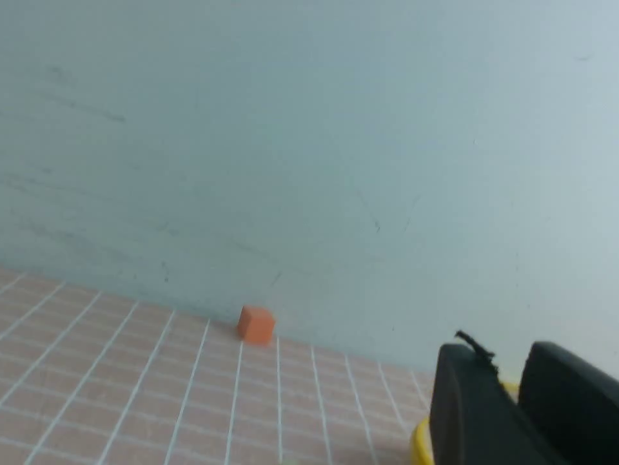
Operator: Report the depth value at the surface at <37, 137>.
Robot: ~64.1 cm.
Operator: What's the camera's distance to the surface at <151, 330>?
Robot: ~64.7 cm.
Operator: Would the surface at <102, 428> be farther from the viewpoint than the surface at <567, 278>? (Y/N)
Robot: N.
Operator: How far are the surface at <151, 330> and the surface at <567, 278> from each other?
Robot: ~50.6 cm.
